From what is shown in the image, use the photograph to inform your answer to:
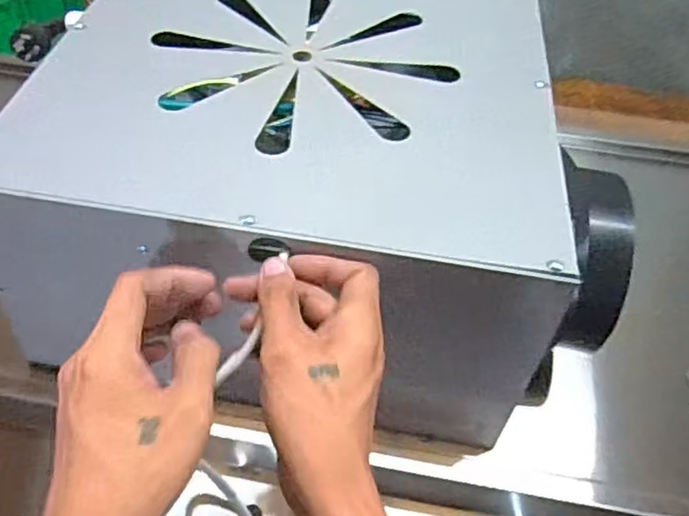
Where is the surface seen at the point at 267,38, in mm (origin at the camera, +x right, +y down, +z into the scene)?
(-65, -186, 541)

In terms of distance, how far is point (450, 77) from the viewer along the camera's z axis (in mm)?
520

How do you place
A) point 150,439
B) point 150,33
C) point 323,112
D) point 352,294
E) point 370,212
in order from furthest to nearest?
point 150,33 > point 323,112 > point 370,212 > point 352,294 > point 150,439

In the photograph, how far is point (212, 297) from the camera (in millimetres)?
387

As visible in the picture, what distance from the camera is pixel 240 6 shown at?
22.53 inches

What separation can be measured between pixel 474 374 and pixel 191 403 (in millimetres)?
289

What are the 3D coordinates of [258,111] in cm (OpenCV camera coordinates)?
(-6.3, -10.8, 47.3)

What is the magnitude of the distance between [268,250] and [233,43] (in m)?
0.221

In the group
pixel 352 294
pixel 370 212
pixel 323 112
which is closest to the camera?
pixel 352 294

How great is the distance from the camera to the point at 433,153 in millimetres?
462

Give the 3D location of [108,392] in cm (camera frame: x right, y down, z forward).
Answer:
(-10.8, 6.1, 29.7)

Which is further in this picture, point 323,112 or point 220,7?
point 220,7

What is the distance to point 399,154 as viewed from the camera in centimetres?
46.0

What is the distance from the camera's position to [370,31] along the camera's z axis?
22.14 inches

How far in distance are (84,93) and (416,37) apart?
277 millimetres

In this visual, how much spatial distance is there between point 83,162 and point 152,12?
198 mm

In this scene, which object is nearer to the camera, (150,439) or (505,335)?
(150,439)

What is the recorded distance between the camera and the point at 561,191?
0.435 meters

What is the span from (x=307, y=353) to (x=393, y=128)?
0.666 ft

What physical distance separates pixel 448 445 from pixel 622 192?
241 mm

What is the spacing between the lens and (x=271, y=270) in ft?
1.270

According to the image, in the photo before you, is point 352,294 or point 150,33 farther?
point 150,33

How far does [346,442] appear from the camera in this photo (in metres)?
0.333
